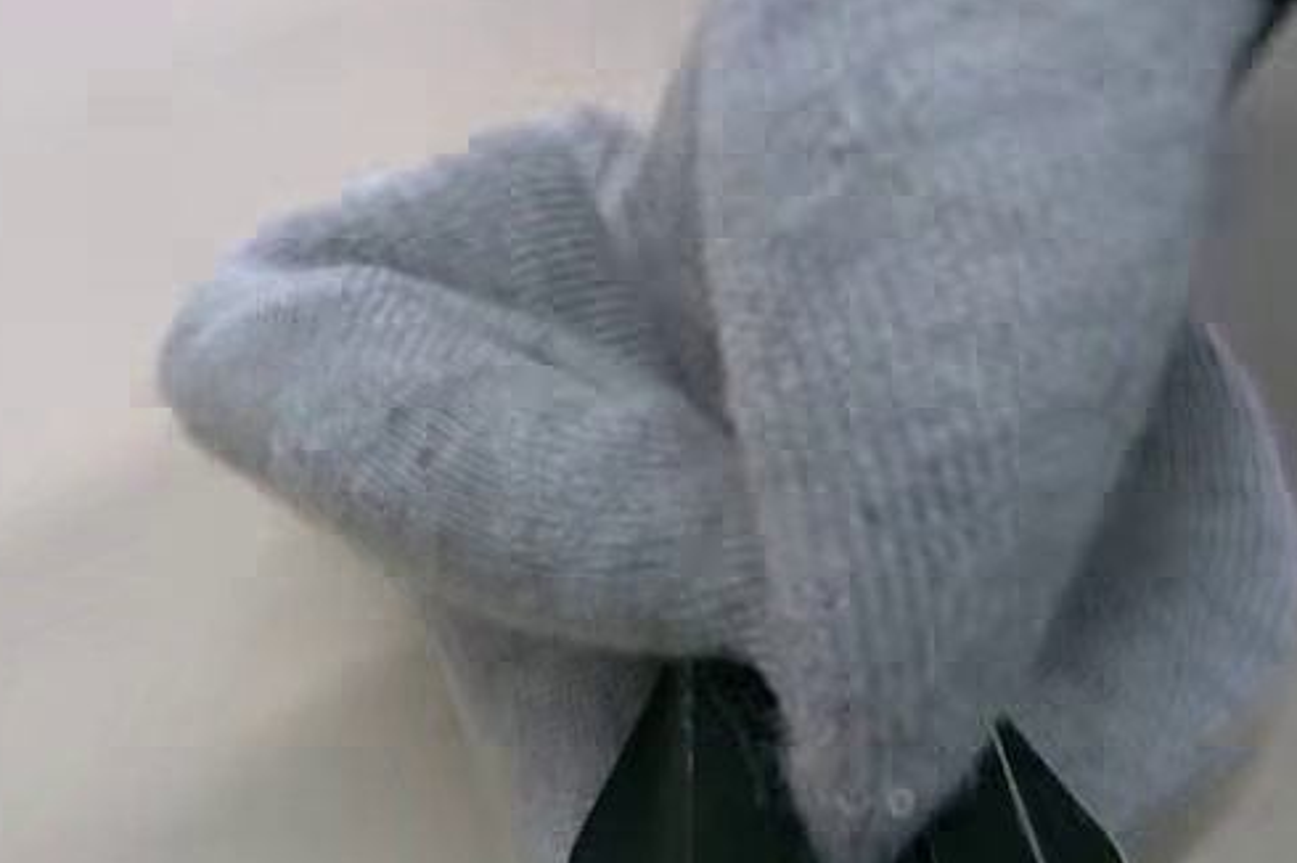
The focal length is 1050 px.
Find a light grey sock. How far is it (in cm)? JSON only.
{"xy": [824, 387], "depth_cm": 6.0}
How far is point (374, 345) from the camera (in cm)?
7.8
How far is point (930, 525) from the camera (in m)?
0.06
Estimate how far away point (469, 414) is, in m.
0.07
